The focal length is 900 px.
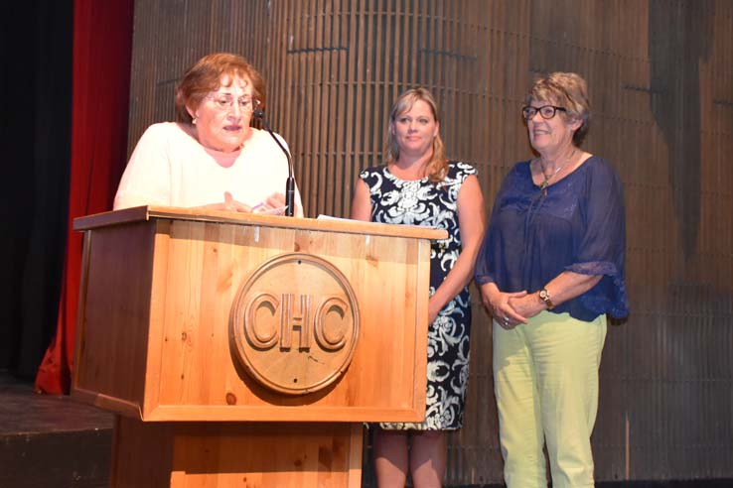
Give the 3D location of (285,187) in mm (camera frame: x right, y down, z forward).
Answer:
(-203, -140, 2246)

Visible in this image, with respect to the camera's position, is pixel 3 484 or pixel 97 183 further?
pixel 97 183

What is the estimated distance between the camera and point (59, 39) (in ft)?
21.0

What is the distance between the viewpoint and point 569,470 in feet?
8.61

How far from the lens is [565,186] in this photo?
2.82 metres

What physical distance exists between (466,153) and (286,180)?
2230mm

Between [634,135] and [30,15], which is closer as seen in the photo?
[634,135]

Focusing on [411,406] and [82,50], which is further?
[82,50]

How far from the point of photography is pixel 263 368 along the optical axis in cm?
177

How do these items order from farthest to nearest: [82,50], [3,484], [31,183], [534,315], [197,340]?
[31,183]
[82,50]
[3,484]
[534,315]
[197,340]

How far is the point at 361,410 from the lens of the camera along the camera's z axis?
6.13ft

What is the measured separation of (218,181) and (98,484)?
2.13m

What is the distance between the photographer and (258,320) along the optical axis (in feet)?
5.82

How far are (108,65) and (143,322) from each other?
431 cm

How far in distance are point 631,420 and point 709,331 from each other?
0.73 metres

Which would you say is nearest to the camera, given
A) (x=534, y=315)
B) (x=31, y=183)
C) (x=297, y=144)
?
(x=534, y=315)

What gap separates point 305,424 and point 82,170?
13.4 ft

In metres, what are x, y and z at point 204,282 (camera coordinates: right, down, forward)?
(-0.32, 0.07, 1.76)

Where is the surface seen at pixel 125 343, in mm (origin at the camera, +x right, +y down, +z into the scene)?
(-493, 204, 1836)

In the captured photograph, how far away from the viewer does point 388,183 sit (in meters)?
3.07

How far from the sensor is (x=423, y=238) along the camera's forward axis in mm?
1998

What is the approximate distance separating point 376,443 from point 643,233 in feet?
7.93

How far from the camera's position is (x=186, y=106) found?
88.0 inches
